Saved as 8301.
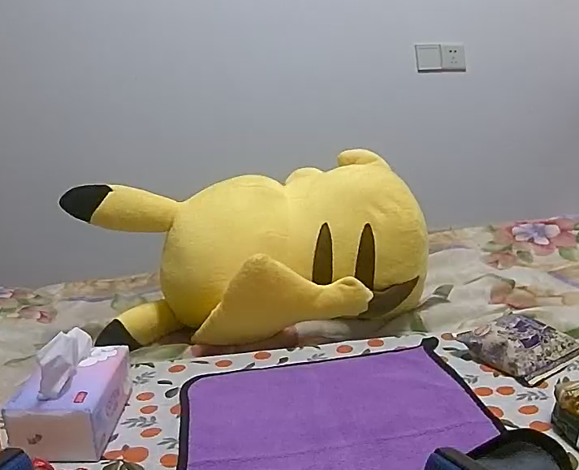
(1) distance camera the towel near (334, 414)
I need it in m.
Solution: 0.57
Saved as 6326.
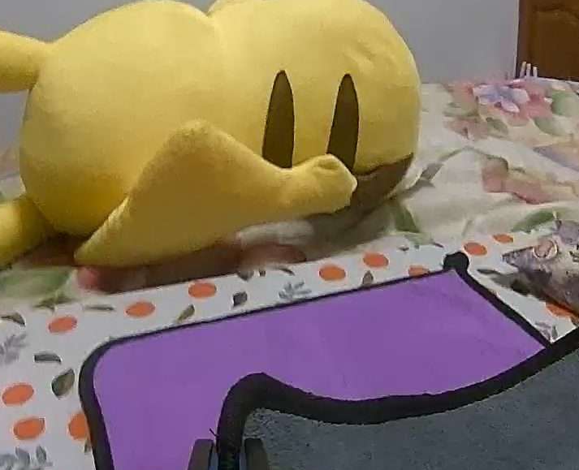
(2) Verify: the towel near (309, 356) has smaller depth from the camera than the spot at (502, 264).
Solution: Yes
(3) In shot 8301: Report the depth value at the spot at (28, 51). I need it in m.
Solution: 1.74
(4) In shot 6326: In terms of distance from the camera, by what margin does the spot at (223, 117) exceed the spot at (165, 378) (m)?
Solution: 0.16
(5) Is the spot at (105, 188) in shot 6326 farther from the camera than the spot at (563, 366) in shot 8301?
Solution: No
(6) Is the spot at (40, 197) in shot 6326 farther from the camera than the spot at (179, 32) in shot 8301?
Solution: No
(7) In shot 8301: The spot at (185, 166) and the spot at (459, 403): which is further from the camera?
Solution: spot at (185, 166)
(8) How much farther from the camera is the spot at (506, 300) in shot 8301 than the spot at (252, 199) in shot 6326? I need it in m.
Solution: 0.44
